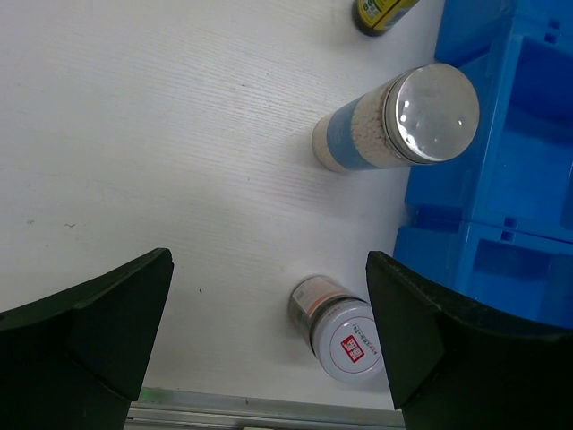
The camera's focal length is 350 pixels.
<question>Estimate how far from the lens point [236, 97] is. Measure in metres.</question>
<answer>Around 0.322 metres.</answer>
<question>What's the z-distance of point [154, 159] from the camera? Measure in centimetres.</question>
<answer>About 31.1 centimetres.</answer>
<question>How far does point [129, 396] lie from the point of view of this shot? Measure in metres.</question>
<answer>Looks like 0.112 metres.</answer>
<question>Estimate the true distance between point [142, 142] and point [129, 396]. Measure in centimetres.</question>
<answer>About 24.3 centimetres apart.</answer>
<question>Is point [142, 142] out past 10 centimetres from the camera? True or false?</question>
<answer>True</answer>
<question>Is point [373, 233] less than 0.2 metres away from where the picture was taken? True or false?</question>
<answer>False</answer>
